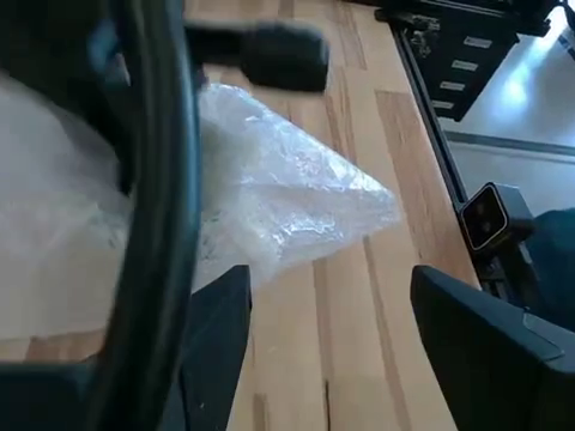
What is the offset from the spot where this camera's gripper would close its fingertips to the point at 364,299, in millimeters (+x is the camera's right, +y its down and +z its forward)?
(44, 43, 178)

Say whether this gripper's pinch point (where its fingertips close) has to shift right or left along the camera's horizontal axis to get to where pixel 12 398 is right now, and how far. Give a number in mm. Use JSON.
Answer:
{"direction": "left", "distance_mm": 38}

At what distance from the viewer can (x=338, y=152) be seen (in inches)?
14.92

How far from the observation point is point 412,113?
1.440 ft

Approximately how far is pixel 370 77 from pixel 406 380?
0.350 meters

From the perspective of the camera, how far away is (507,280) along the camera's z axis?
30.4cm

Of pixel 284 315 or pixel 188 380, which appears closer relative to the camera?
pixel 188 380

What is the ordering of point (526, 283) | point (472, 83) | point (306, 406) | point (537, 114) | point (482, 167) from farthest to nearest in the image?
point (537, 114), point (482, 167), point (472, 83), point (526, 283), point (306, 406)

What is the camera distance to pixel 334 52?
0.491 metres

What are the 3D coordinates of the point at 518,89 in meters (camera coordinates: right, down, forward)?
(1.308, -0.717, 2.145)

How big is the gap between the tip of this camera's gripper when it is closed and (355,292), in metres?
0.188

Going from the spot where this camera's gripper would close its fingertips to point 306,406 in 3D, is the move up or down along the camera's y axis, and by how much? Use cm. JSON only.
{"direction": "down", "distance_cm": 9.7}

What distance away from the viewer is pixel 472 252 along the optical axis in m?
0.324

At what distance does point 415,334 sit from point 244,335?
0.697 feet

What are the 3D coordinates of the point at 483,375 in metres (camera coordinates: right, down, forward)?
(0.037, 0.030, 0.071)

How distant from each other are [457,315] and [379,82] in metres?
0.433

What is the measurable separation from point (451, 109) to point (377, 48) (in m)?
0.278

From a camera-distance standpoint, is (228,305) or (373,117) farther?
(373,117)

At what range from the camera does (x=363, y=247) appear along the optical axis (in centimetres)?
31.6

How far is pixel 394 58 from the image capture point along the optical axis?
505 mm

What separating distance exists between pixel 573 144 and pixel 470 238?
2070mm

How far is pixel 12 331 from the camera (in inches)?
9.28

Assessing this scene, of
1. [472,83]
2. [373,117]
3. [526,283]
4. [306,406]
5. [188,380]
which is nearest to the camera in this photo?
[188,380]

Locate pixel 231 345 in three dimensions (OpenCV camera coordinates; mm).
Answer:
(-12, 29, 85)

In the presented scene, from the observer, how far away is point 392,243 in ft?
1.060

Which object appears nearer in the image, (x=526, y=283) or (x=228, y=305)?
(x=228, y=305)

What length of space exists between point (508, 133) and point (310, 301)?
197.0cm
